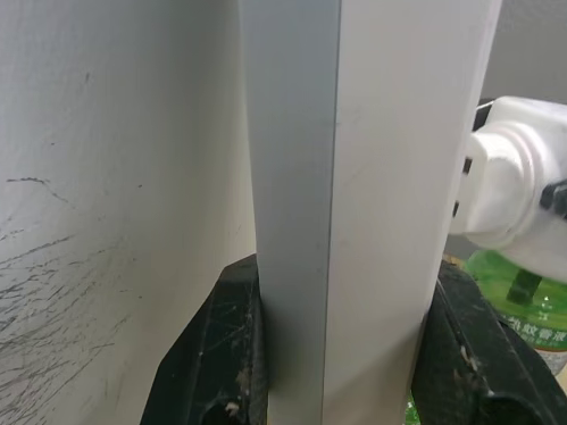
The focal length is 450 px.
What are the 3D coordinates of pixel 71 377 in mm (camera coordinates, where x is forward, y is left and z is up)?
(107, 51, -39)

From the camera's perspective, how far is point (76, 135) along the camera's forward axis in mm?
89

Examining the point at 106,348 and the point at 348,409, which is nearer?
the point at 348,409

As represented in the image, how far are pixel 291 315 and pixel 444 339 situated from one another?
0.023m

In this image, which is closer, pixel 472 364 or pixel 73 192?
pixel 472 364

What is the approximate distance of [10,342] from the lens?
8.8 centimetres

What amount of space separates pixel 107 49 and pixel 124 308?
0.065 metres

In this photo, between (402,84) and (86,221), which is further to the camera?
(86,221)

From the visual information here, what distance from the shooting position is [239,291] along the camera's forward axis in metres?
0.074

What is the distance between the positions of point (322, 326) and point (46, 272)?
5.9cm

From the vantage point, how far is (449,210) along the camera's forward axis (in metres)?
0.063

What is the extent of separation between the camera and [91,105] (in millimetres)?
90

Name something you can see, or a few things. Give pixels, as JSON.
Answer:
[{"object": "green bottle", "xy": [533, 306]}]

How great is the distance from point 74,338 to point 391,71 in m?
0.092

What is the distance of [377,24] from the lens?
51 mm

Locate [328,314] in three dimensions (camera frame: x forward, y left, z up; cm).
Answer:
(6.7, -0.7, -1.5)

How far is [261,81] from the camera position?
57 mm

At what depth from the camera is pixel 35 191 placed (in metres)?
0.084
